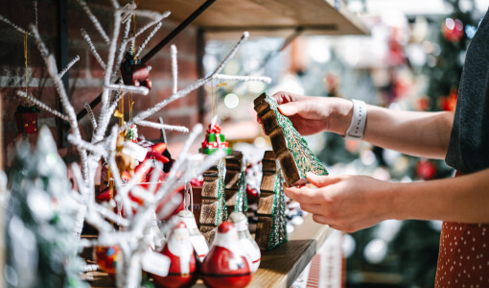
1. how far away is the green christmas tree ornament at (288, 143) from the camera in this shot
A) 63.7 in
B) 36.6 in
B)
